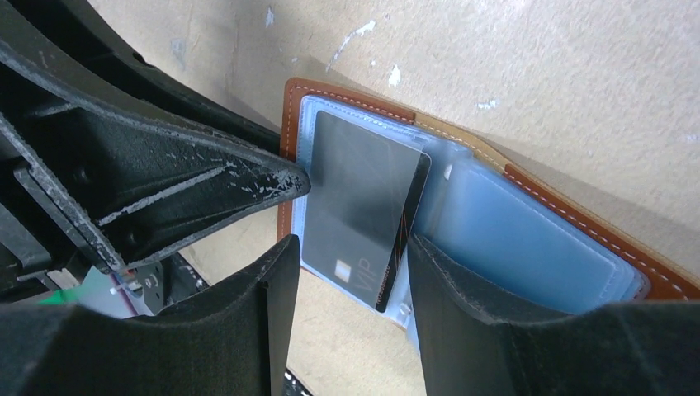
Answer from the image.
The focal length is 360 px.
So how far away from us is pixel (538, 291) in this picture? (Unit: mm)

122 mm.

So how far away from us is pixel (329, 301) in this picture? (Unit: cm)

21.0 cm.

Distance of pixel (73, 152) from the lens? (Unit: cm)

12.2 cm.

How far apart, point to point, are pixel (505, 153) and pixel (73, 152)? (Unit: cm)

14.8 cm.

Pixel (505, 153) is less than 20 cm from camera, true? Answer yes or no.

Yes.

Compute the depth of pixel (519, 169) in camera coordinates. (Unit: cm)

11.9 cm.

